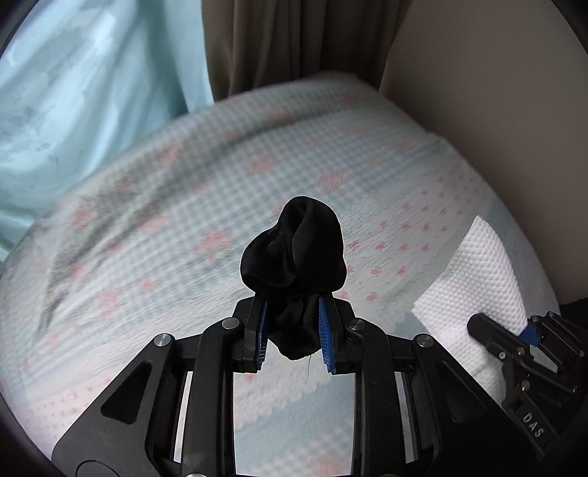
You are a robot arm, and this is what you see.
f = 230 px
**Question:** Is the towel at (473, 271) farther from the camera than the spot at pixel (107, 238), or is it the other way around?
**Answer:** The spot at pixel (107, 238) is the farther one.

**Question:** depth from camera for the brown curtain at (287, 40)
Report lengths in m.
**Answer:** I'd say 0.426 m.

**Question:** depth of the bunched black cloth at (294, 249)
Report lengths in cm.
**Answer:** Depth: 9.4 cm.

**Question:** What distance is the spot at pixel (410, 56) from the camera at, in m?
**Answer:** Somewhere near 0.480 m.

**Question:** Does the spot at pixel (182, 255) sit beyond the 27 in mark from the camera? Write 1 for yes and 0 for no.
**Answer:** 0

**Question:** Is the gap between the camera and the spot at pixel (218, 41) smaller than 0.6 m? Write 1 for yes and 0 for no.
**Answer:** 1

